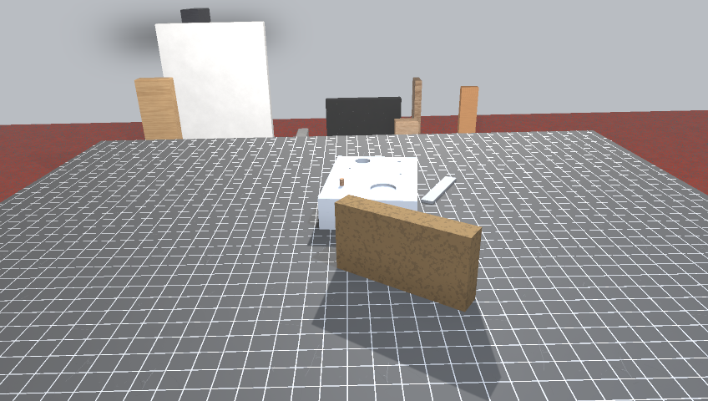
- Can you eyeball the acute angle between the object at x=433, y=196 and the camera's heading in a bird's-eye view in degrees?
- About 29 deg.
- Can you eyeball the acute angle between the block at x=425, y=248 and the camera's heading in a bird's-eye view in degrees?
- About 55 deg.
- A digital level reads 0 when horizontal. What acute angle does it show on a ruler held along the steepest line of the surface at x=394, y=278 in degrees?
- About 90 deg.
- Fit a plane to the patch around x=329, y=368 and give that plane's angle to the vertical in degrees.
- About 90 deg.
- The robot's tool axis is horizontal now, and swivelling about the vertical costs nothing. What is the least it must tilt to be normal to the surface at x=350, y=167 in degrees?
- About 90 deg.
